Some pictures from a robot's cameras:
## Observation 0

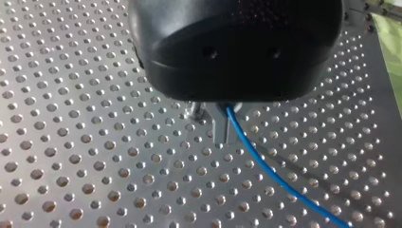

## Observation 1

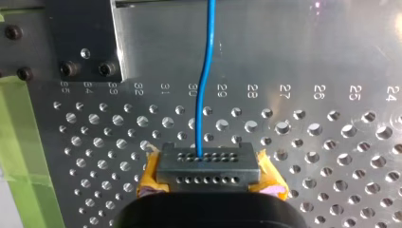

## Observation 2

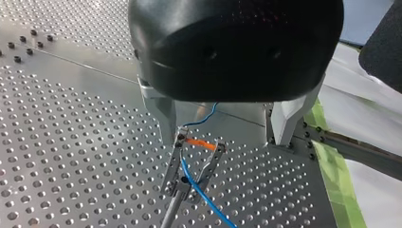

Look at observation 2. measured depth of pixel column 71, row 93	43 cm
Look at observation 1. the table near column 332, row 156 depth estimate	19 cm
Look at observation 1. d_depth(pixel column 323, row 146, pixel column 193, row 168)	8 cm
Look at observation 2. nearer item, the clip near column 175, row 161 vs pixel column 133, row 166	the clip near column 175, row 161
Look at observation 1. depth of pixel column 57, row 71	21 cm
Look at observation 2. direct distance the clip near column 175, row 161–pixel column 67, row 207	17 cm
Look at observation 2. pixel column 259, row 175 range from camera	42 cm
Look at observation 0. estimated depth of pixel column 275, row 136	29 cm
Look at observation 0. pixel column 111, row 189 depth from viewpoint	22 cm
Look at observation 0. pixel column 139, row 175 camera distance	23 cm
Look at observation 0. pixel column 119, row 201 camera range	22 cm
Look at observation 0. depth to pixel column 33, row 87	26 cm
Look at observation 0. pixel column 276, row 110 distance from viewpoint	30 cm
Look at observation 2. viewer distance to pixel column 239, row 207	36 cm
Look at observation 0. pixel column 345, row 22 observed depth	42 cm
